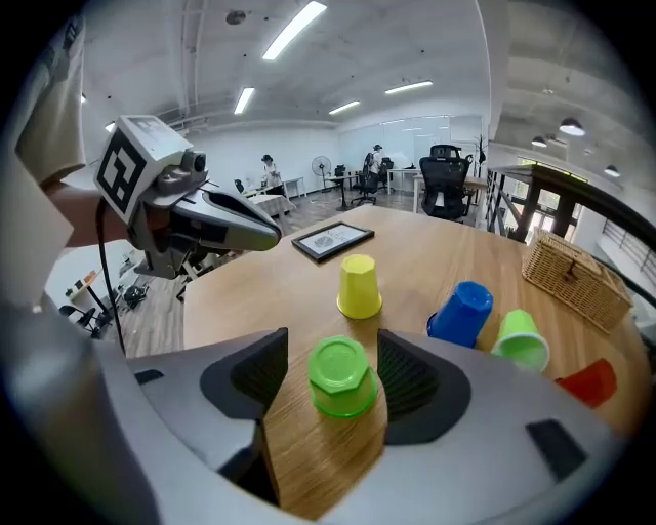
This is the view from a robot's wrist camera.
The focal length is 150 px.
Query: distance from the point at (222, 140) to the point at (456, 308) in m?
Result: 5.73
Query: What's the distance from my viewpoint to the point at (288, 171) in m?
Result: 4.90
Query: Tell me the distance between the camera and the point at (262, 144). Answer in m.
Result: 4.06
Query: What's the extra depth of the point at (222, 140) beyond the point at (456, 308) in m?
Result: 3.18
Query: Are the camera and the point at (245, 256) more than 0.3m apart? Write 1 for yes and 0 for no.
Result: 1
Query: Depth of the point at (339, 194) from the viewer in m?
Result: 5.20
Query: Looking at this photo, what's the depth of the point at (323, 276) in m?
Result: 0.32
